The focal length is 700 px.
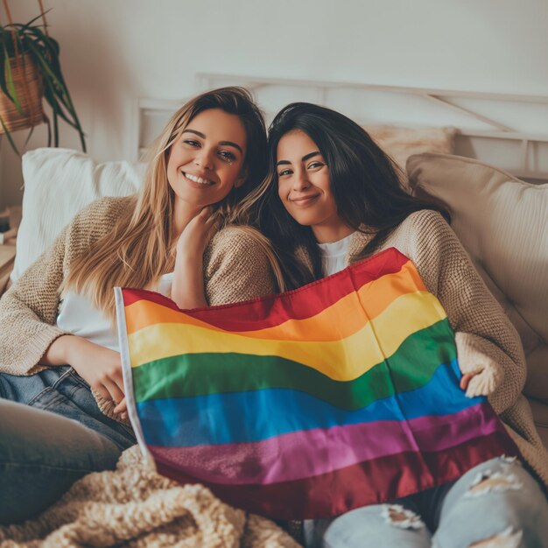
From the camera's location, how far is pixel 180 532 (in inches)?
40.2

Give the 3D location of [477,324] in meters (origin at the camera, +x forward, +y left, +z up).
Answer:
(1.37, -0.40, -0.10)

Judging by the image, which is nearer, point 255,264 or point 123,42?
point 255,264

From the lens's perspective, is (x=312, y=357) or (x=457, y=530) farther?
(x=312, y=357)

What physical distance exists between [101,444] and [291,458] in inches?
13.4

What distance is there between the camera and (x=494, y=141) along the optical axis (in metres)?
2.23

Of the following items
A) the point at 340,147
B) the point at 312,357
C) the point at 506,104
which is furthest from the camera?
the point at 506,104

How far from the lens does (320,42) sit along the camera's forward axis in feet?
7.51

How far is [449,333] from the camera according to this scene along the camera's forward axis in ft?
4.26

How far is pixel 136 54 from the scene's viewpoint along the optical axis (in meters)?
2.45

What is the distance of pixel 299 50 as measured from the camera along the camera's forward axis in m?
2.31

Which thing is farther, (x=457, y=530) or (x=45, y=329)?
(x=45, y=329)

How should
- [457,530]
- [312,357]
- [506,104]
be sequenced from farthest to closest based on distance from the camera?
[506,104], [312,357], [457,530]

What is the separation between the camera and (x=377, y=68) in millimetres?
2271

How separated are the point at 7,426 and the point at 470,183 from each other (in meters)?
1.14

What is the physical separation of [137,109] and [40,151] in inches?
23.3

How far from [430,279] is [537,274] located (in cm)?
36

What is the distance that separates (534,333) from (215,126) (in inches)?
34.8

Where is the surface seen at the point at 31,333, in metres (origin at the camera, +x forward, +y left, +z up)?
(1.45, 0.50, -0.12)

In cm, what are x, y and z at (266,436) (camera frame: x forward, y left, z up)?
(116, 1, -27)

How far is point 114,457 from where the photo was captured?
48.4 inches

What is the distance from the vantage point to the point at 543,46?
2.14m

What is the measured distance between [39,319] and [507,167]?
1.51 meters
